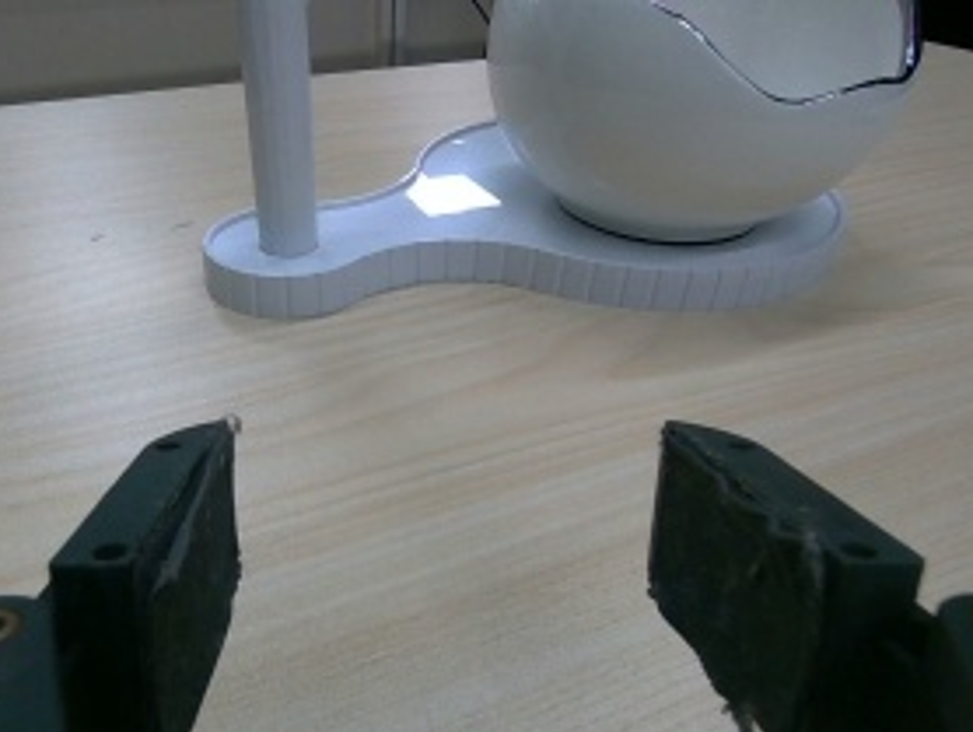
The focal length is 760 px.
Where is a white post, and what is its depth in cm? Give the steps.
Location: (278, 106)
Edges: (250, 129), (309, 125)
Size in the image = √((309 − 250)² + (129 − 125)²) = 59 px
Physical size ≈ 1.8 cm
Distance = focal length × physical size ÷ size in the image = 760 × 1.8 ÷ 59 = 23.2 cm
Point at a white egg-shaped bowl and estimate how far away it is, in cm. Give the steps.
Location: (691, 110)
Edges: (502, 120), (890, 120)
Size in the image = 890 − 502 = 388 px
Physical size ≈ 11.7 cm
Distance = focal length × physical size ÷ size in the image = 760 × 11.7 ÷ 388 = 22.9 cm
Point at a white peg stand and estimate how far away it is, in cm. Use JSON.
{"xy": [463, 225], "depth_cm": 27.0}
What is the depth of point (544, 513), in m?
0.18
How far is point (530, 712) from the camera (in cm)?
13.7
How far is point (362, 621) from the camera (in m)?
0.15
